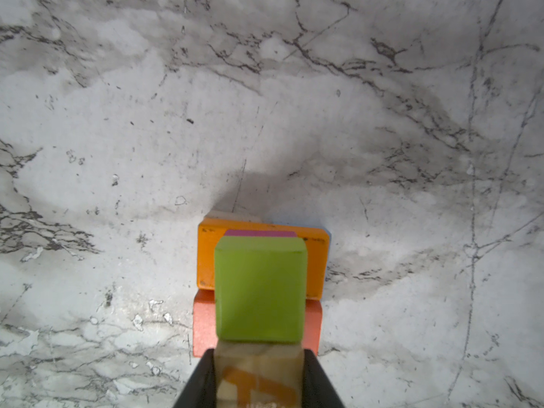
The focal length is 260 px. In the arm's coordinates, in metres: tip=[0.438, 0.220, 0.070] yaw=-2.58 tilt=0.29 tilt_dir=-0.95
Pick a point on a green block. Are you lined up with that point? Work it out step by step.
Green block: pixel (259, 264)
Where the gripper would land: (258, 365)
Gap right in the image ≈ 0.001 m
Gap up in the image ≈ 0.039 m
Image right, in the arm's axes = (cos(yaw), sin(yaw)) = (cos(-2.58), sin(-2.58)) = (-0.846, -0.533)
Image up, in the arm's axes = (-sin(yaw), cos(yaw)) = (0.533, -0.846)
Move = gap right * image right + gap up * image up = 0.001 * (-0.846, -0.533) + 0.039 * (0.533, -0.846) = (0.020, -0.034) m
New position = tip + move = (0.438, 0.220) + (0.020, -0.034) = (0.458, 0.186) m
Length of the move = sqrt(0.020^2 + (-0.034)^2) = 0.039 m
Lined up (within 0.02 m)? 0.039 >= 0.02, so no
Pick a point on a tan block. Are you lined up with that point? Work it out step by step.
Tan block: pixel (259, 371)
Where the gripper would land: (258, 365)
Gap right in the image ≈ 0.001 m
Gap up in the image ≈ 0.007 m (measured parallel to the ground, though from here the point appears below the landing spot)
Image right, in the arm's axes = (cos(yaw), sin(yaw)) = (cos(-2.58), sin(-2.58)) = (-0.846, -0.533)
Image up, in the arm's axes = (-sin(yaw), cos(yaw)) = (0.533, -0.846)
Move = gap right * image right + gap up * image up = 0.001 * (-0.846, -0.533) + 0.007 * (0.533, -0.846) = (0.003, -0.006) m
New position = tip + move = (0.438, 0.220) + (0.003, -0.006) = (0.441, 0.214) m
Length of the move = sqrt(0.003^2 + (-0.006)^2) = 0.007 m
Lined up (within 0.02 m)? 0.007 < 0.02, so yes
